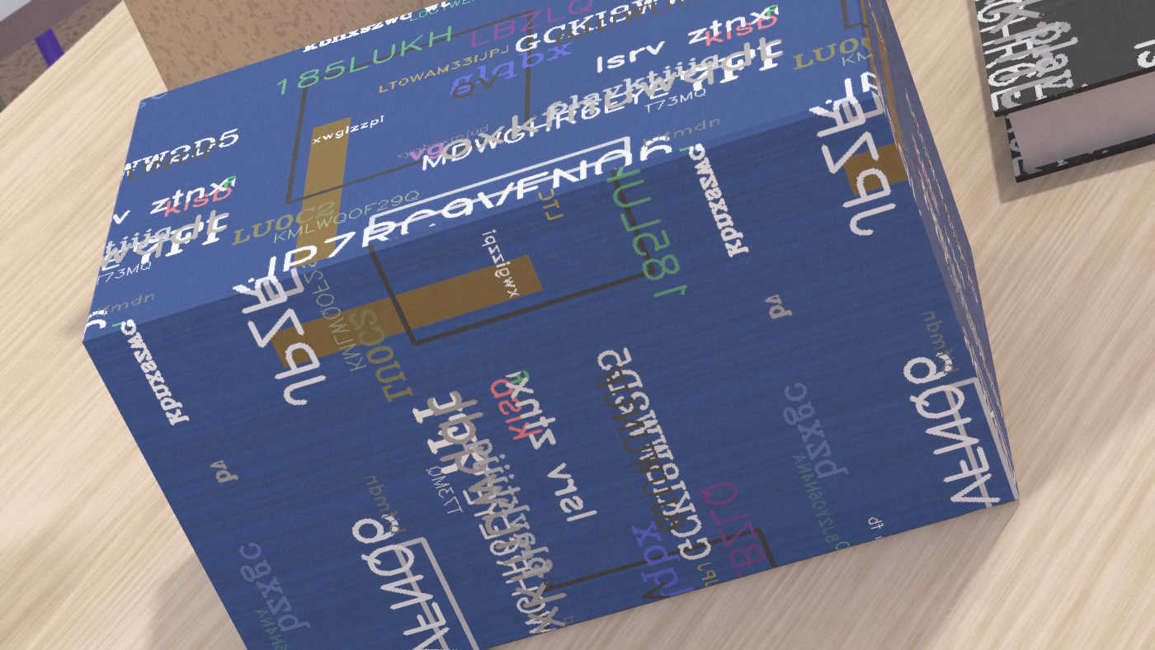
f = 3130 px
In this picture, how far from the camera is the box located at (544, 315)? 43.7 centimetres
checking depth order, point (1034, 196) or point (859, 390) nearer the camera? point (859, 390)
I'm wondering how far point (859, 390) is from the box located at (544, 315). 4.6 centimetres
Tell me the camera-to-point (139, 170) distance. 47.5 centimetres
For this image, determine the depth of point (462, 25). 47.7 centimetres
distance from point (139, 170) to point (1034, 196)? 14.9 centimetres
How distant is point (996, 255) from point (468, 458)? 10.6 centimetres
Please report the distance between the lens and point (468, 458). 45.0 centimetres
